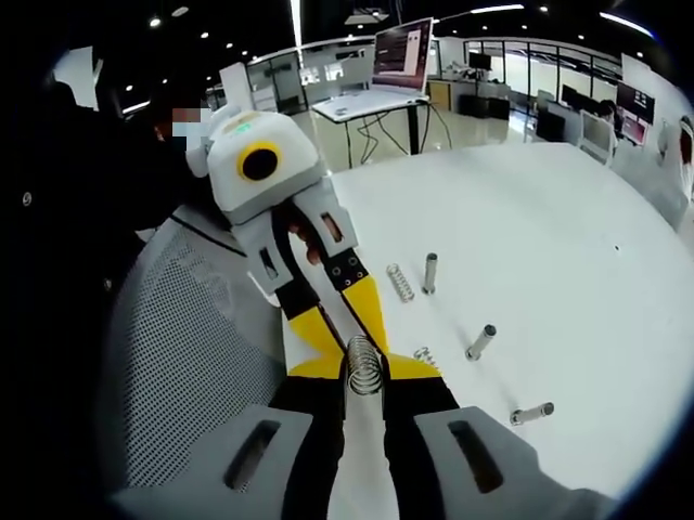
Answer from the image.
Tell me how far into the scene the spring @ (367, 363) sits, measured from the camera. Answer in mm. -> Around 110 mm
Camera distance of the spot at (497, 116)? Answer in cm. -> Around 338.7 cm
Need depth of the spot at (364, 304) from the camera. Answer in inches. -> Around 5.3 in
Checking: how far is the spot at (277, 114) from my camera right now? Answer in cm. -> Around 11.1 cm
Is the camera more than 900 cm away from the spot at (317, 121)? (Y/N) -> N
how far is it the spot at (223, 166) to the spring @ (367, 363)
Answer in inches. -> Around 5.3 in
